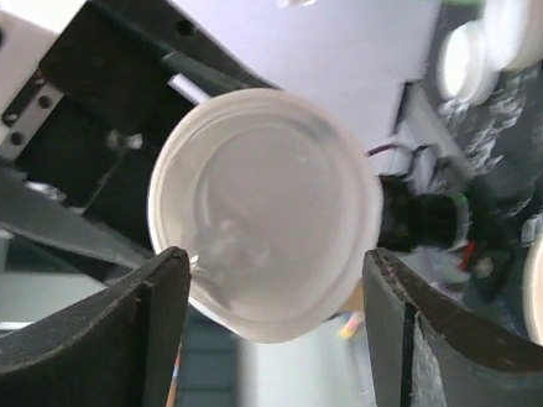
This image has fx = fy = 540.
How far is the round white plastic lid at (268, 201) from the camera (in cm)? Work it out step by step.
Real span ~ 8.2 cm
Edges: (203, 312), (321, 112)
Span in pixels = sqrt((321 - 203)**2 + (312 - 112)**2) = 232 px
Distance = focal length * real span / span in pixels = 540 * 8.2 / 232 = 19.1 cm
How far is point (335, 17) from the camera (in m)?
0.769
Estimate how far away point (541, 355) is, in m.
0.072
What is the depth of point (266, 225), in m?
0.202
